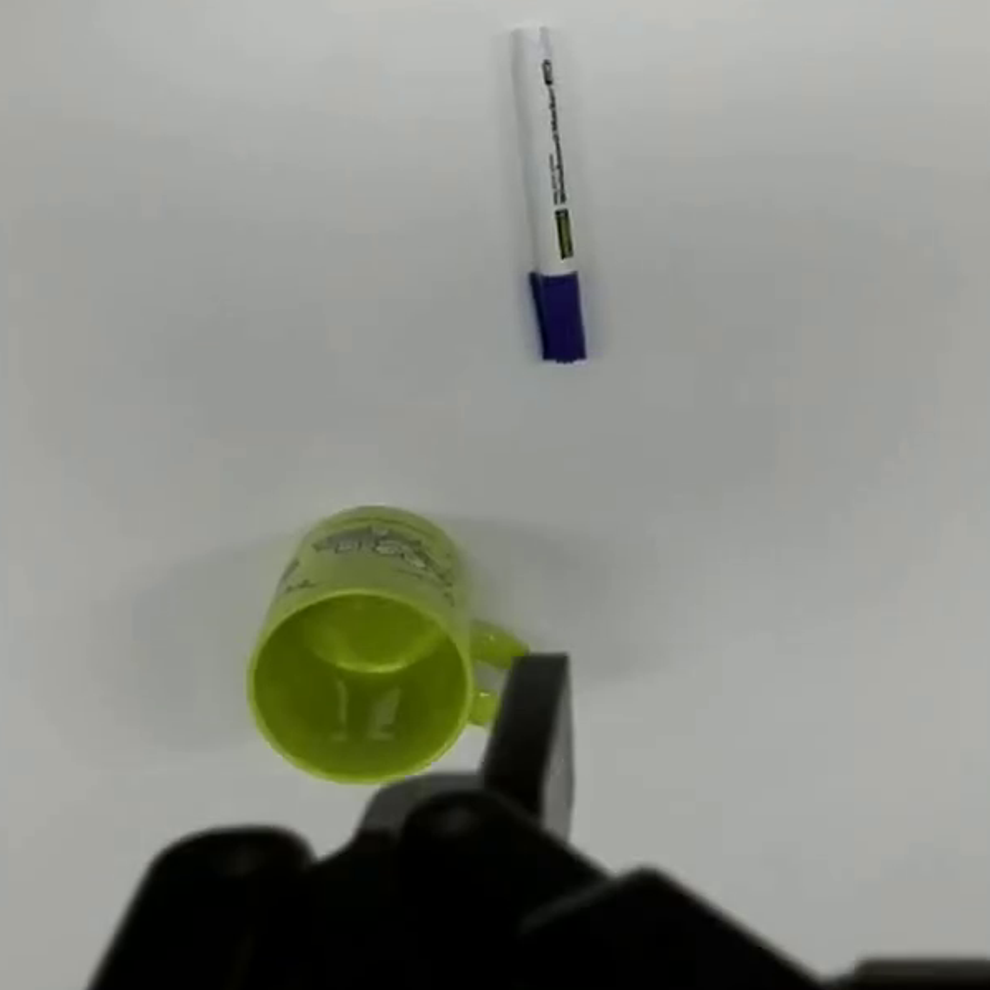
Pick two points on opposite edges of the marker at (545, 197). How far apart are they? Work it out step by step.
Physical size ≈ 13.3 cm
Edge pixels: (529, 26), (562, 362)
Size in pixels = √((562 - 529)² + (362 - 26)²) = 338 px
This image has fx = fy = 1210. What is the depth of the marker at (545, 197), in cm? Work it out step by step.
Depth = focal length · physical size / size in pixels = 1210 · 13.3 / 338 = 47.6 cm
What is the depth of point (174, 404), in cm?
51.1
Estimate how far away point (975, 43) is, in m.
0.51
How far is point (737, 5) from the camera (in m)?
0.49
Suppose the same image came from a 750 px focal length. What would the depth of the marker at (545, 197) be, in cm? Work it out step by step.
Depth = focal length · physical size / size in pixels = 750 · 13.3 / 338 = 29.5 cm
